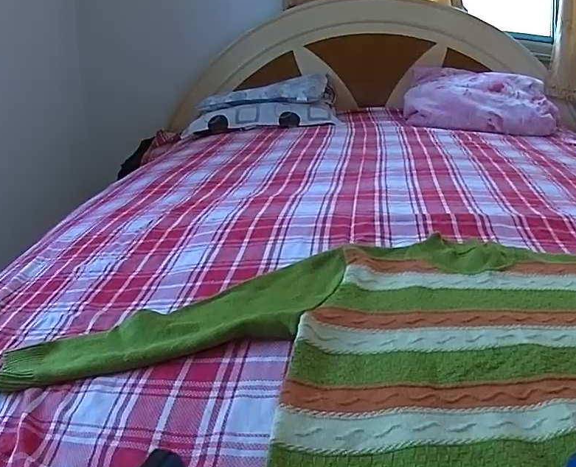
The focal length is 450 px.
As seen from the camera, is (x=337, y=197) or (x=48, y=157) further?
(x=48, y=157)

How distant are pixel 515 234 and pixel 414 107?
3.488 feet

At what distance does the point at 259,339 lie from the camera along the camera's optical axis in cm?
47.0

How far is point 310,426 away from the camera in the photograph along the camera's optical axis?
1.099 feet

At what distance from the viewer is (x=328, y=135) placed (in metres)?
1.46

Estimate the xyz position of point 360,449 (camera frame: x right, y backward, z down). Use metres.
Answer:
(0.051, -0.307, 0.162)

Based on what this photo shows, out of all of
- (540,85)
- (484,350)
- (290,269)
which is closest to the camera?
(484,350)

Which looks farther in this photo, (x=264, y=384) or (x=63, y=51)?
(x=63, y=51)

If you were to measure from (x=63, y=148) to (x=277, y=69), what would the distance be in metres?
1.06

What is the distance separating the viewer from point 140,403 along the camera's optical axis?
39.2cm

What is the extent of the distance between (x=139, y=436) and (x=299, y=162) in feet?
2.90

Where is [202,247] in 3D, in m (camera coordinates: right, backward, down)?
(-0.137, -0.711, 0.020)

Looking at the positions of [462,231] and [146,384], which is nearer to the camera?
[146,384]

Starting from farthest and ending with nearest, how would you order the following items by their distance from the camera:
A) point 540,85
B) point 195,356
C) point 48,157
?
point 48,157, point 540,85, point 195,356

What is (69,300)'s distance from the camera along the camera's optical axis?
2.012 feet

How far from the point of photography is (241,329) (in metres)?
0.47

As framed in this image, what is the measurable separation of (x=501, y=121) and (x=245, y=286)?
1244 mm

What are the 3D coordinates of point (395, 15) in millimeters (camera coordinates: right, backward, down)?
(415, -1758, -970)

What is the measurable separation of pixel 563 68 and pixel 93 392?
2.05 m

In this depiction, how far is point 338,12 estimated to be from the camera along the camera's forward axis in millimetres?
1805

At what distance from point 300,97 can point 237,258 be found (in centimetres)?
118.7

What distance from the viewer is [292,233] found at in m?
0.71

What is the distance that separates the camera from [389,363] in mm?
397
